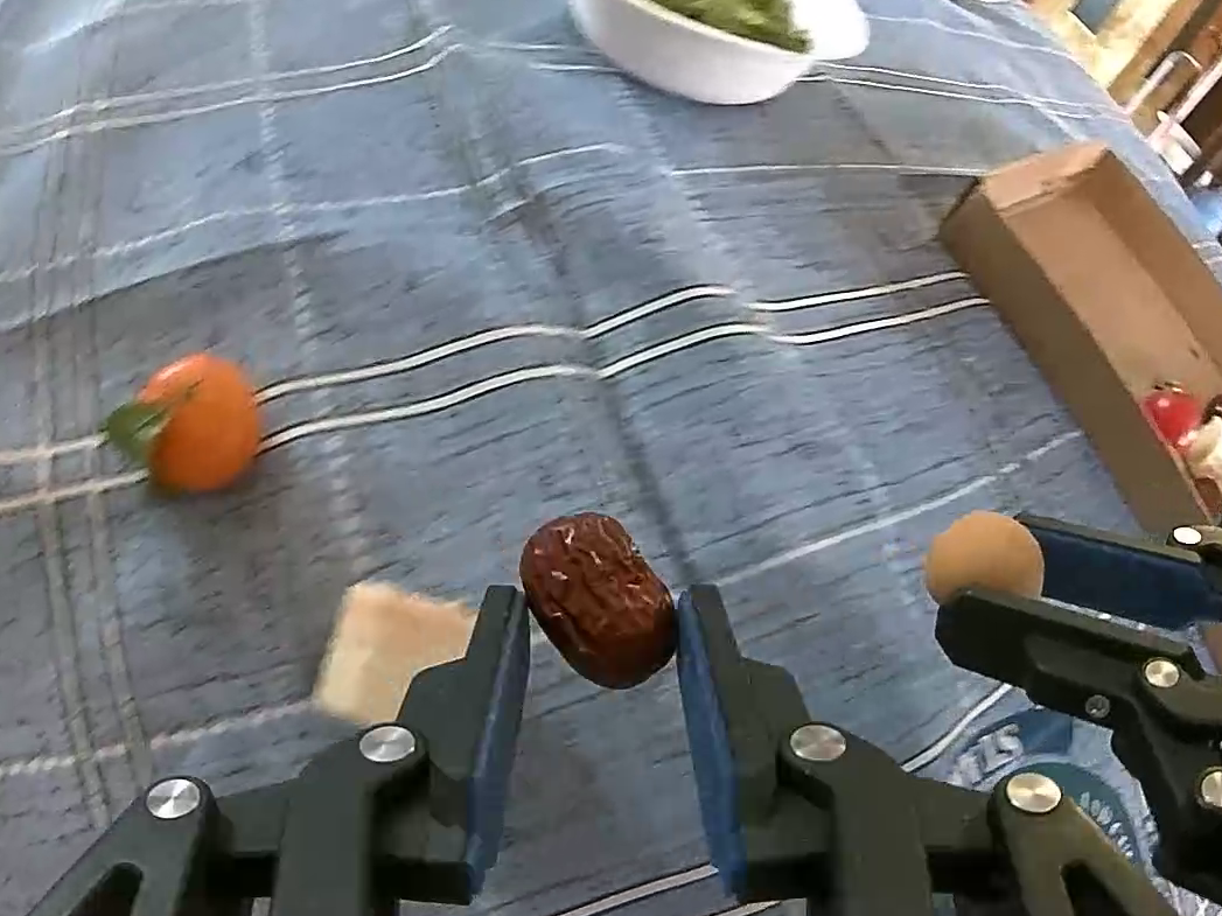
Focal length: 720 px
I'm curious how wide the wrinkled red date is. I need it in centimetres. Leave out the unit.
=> 2.1
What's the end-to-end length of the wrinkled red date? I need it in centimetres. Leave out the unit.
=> 3.2
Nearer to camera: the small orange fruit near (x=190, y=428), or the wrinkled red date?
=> wrinkled red date
